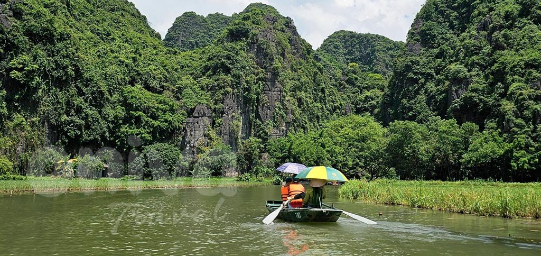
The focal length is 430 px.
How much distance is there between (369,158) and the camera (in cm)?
6234

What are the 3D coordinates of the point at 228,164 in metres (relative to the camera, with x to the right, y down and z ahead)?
(-6.19, 5.34, 63.25)

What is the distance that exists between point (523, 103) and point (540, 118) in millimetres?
2458

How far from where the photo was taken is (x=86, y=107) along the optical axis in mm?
58000

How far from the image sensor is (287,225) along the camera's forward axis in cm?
1650

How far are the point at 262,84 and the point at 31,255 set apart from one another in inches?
2731

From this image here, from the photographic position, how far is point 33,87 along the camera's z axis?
48906 millimetres

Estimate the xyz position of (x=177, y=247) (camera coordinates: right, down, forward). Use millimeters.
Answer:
(-2619, 3361, 12047)

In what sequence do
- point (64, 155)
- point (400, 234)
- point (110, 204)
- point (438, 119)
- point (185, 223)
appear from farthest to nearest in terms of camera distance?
1. point (438, 119)
2. point (64, 155)
3. point (110, 204)
4. point (185, 223)
5. point (400, 234)

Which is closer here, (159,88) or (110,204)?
(110,204)

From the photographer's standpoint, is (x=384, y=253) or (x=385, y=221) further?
(x=385, y=221)

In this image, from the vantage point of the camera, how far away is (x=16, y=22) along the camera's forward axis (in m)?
49.4

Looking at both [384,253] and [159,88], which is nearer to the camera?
[384,253]

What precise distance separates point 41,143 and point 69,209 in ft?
110

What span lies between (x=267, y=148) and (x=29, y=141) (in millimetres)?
37777

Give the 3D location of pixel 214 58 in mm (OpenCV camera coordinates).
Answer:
(-10078, -12562, 77562)

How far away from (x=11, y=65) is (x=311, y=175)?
43799 mm

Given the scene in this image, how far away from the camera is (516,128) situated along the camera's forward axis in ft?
155

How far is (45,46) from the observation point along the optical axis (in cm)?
5209

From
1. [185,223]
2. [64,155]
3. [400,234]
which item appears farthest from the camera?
[64,155]

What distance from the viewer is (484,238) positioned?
1316 centimetres

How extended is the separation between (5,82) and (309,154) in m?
40.6

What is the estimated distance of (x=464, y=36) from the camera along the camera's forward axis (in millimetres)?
78500
